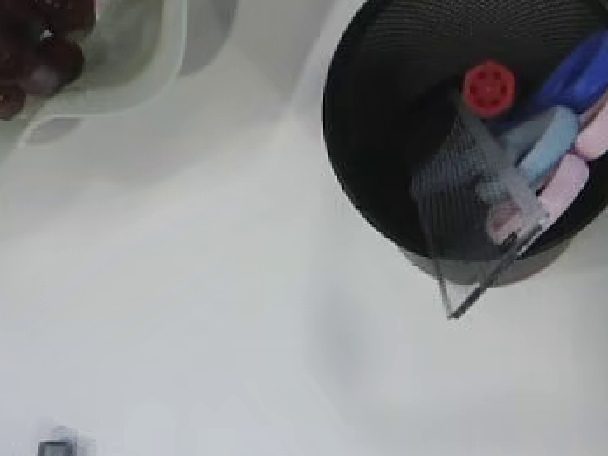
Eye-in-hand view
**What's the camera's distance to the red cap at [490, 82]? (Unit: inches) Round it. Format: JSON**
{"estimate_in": 8}

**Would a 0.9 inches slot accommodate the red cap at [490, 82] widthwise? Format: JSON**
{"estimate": true}

